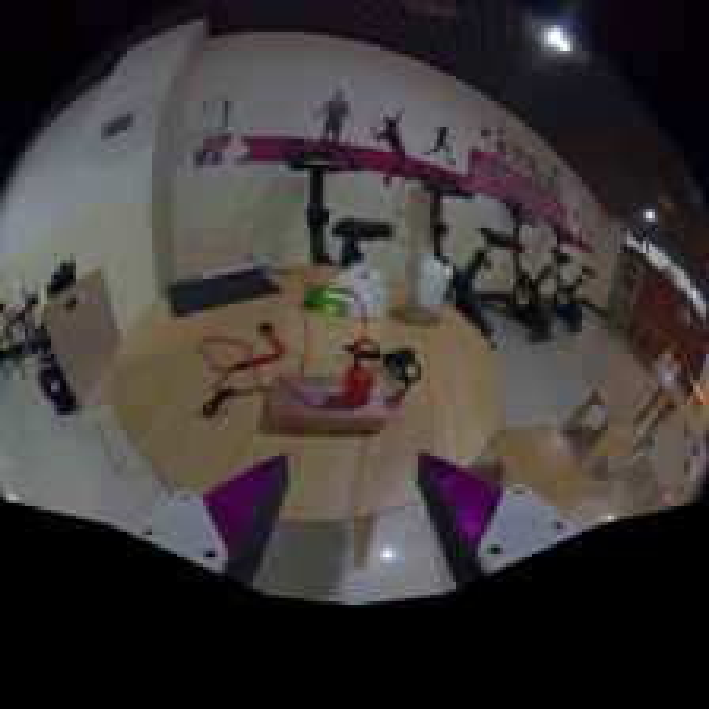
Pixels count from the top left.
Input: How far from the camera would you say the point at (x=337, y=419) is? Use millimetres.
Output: 356 mm or so.
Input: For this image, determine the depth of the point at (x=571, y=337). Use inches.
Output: I'd estimate 117.6 in.
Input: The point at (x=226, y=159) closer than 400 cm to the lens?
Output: Yep
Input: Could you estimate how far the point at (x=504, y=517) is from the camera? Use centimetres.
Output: That's 7.4 cm.
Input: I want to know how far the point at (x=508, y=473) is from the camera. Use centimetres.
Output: Close to 69.4 cm.
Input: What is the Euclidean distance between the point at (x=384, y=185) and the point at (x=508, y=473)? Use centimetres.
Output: It comes to 228.4 cm.
